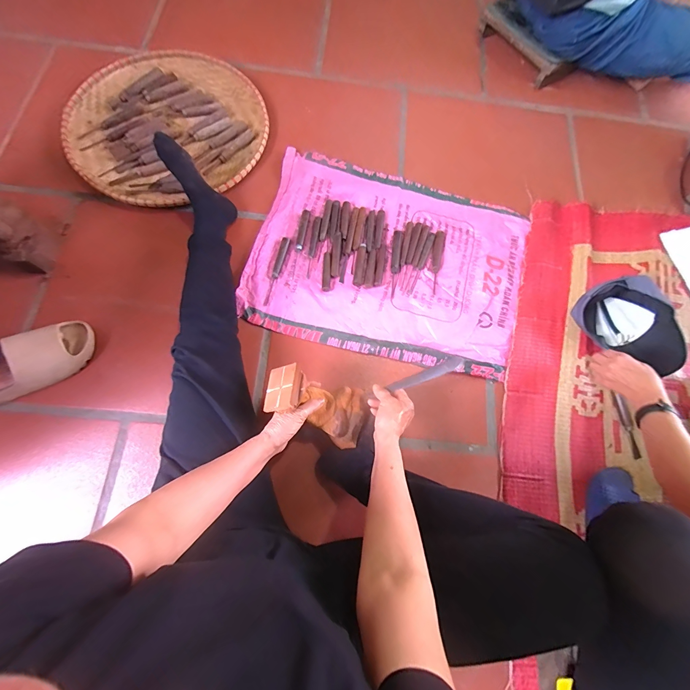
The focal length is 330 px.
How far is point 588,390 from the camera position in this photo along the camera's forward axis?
0.739m

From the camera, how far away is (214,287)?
657mm

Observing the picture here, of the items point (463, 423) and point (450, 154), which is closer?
point (463, 423)

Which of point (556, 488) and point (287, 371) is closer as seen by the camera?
point (287, 371)

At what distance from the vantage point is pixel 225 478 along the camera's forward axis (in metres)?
0.460

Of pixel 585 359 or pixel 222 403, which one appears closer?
pixel 222 403

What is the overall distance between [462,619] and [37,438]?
78.9cm

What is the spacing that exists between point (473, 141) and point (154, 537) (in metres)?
1.213

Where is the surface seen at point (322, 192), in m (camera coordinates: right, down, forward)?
(-0.057, -0.382, 0.829)

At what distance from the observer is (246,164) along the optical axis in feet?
2.789

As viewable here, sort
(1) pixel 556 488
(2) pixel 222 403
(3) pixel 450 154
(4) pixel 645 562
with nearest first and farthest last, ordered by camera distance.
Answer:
1. (4) pixel 645 562
2. (2) pixel 222 403
3. (1) pixel 556 488
4. (3) pixel 450 154

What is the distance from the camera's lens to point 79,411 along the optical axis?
64.9cm

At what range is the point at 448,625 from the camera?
0.413 meters

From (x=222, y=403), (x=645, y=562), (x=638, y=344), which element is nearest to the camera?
(x=645, y=562)

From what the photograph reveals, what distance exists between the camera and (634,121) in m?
0.950

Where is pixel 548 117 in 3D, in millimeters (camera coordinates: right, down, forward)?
(604, -675, 979)

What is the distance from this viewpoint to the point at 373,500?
0.460 metres

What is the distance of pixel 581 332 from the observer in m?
0.769

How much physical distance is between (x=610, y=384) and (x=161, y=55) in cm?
136.3

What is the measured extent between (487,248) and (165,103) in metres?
0.928

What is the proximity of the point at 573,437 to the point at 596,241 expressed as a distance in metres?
0.519

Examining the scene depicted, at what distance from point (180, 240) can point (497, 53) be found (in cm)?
110.2

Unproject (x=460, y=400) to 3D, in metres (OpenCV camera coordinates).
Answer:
(0.257, 0.124, 0.734)
